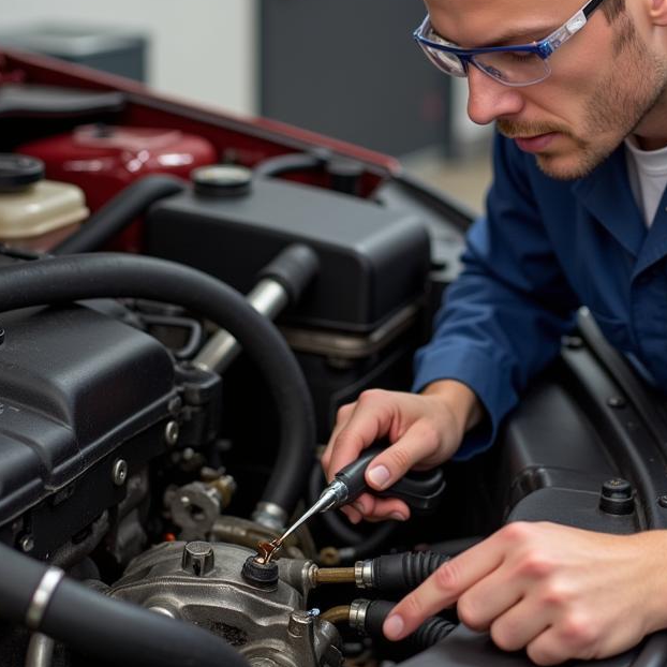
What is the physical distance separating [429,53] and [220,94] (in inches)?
136

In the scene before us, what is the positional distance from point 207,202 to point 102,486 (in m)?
0.53

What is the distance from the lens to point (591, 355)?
160cm

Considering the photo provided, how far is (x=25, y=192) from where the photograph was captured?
5.04 feet

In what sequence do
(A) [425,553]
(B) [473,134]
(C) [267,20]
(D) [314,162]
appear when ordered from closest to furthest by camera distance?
(A) [425,553]
(D) [314,162]
(C) [267,20]
(B) [473,134]

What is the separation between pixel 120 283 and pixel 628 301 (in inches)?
22.0

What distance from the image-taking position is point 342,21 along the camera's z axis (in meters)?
5.27

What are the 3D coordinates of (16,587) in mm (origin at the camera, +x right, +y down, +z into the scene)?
(-190, 152, 870)

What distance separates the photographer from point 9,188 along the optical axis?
1.51 metres

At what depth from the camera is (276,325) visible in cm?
156

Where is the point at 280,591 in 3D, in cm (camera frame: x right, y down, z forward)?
(-4, 20, 112)

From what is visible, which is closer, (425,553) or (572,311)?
(425,553)

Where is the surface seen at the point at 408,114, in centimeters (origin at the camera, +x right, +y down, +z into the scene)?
(30, -89, 580)

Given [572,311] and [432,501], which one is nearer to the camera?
[432,501]

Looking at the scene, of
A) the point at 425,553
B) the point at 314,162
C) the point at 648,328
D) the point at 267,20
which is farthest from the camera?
the point at 267,20

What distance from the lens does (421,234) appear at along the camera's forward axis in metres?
1.66

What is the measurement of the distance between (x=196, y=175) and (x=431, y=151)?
4.48m

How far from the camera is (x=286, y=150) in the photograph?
191 centimetres

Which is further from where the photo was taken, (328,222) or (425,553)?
(328,222)

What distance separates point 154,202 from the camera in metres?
1.59

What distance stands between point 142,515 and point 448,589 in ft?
1.19

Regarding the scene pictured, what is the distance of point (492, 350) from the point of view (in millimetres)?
1486

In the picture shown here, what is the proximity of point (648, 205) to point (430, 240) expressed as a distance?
33 cm
